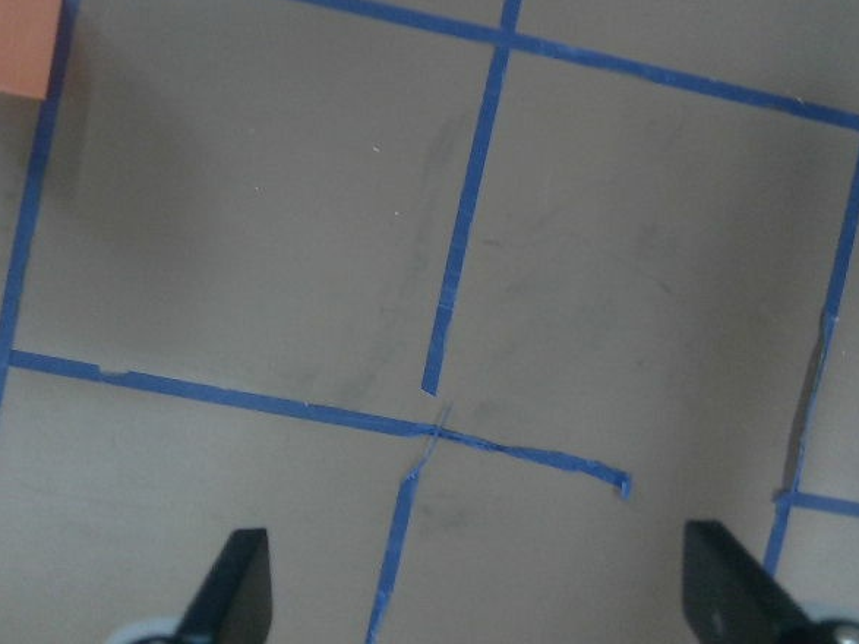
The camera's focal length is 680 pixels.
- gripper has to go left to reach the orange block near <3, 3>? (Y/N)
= Y
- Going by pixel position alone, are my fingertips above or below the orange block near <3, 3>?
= below
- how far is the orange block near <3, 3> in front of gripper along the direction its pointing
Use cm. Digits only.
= 18.7
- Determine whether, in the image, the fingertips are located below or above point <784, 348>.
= below
